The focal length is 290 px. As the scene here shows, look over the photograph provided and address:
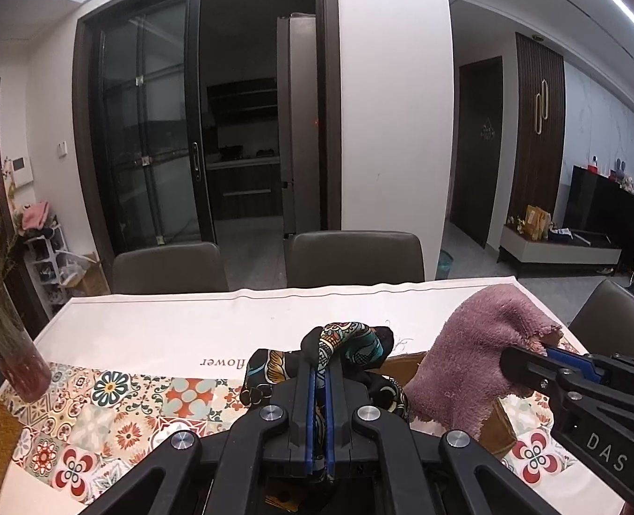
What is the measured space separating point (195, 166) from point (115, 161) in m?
0.60

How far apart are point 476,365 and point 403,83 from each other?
145.8 cm

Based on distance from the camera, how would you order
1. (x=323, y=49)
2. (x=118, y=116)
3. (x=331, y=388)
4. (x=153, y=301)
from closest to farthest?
(x=331, y=388) → (x=153, y=301) → (x=323, y=49) → (x=118, y=116)

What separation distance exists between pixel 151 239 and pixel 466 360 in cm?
193.2

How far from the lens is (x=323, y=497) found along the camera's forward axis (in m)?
0.08

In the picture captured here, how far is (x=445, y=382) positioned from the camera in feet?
0.54

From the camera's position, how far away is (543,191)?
2171 millimetres

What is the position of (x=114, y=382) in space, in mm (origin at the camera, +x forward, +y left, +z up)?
(431, 409, -238)

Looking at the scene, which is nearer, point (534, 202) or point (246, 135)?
point (534, 202)

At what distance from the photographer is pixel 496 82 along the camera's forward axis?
2137mm

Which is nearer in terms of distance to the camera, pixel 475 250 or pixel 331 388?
pixel 331 388

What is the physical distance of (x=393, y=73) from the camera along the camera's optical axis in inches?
46.64

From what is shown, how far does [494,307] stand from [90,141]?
6.753ft

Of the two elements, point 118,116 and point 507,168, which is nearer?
point 118,116

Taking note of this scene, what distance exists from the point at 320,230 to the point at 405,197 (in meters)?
0.53

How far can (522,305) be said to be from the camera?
136 mm

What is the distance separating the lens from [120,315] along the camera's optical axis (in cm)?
63.5

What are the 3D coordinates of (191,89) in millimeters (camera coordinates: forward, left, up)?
(1256, 665, 919)

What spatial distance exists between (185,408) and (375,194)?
132.6 cm

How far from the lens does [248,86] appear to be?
2961 millimetres

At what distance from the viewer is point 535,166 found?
2068mm

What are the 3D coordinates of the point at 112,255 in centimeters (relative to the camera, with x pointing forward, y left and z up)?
(162.0, 140.1, 4.9)

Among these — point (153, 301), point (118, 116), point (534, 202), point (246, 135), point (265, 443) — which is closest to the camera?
point (265, 443)
